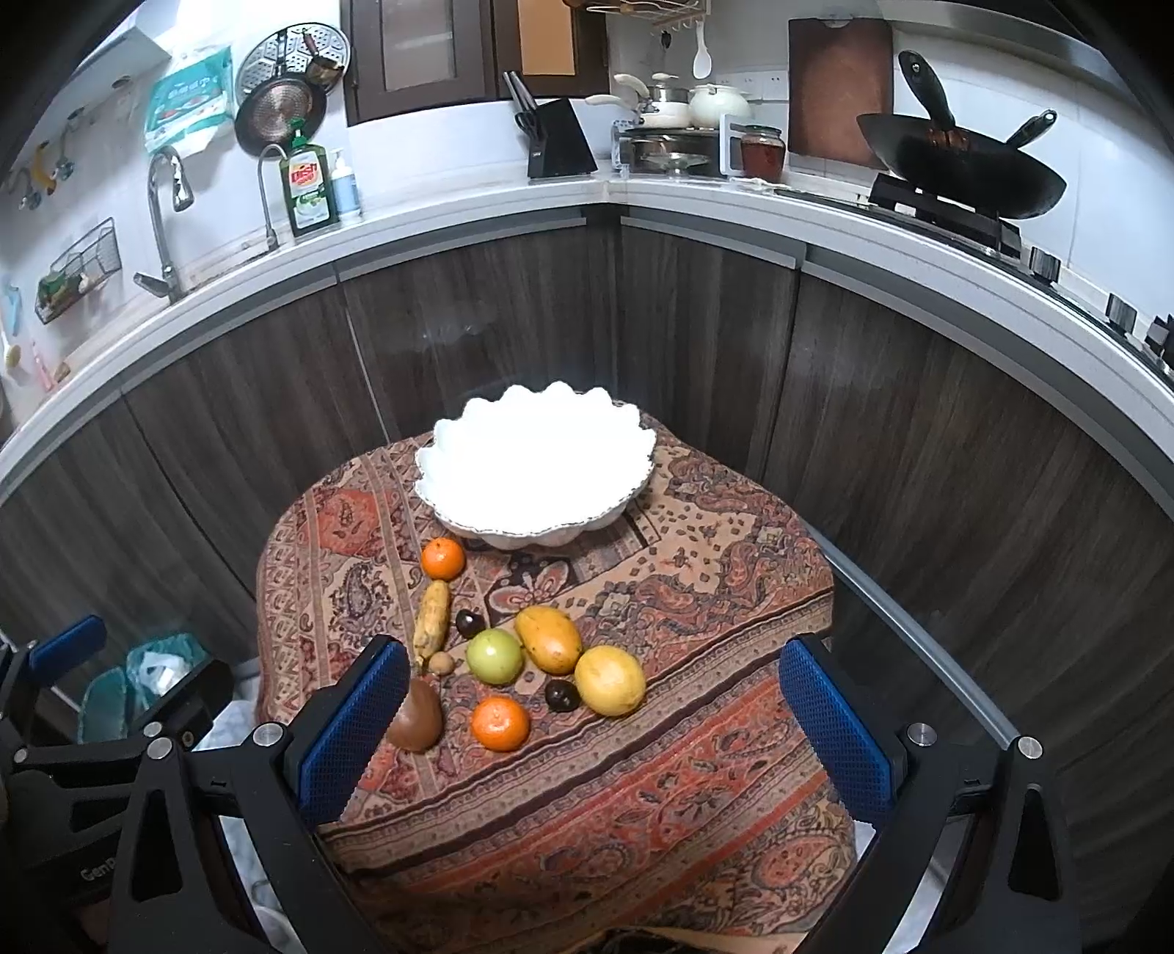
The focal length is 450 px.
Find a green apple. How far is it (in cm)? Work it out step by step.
Position in the image: (495, 657)
Edges: (474, 636), (516, 678)
Apparent size = √((516 − 474)² + (678 − 636)²) = 59 px
True size ≈ 5.0 cm
Distance = focal length × true size / apparent size = 450 × 5.0 / 59 = 38.1 cm
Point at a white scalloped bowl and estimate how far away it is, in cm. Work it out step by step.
Position in the image: (527, 468)
Edges: (421, 475), (650, 456)
Apparent size = √((650 − 421)² + (475 − 456)²) = 230 px
True size ≈ 27.3 cm
Distance = focal length × true size / apparent size = 450 × 27.3 / 230 = 53.4 cm
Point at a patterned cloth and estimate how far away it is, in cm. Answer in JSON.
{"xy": [695, 816], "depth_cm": 27.7}
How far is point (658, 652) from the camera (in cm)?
39.6
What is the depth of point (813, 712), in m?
0.088
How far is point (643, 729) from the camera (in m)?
0.341
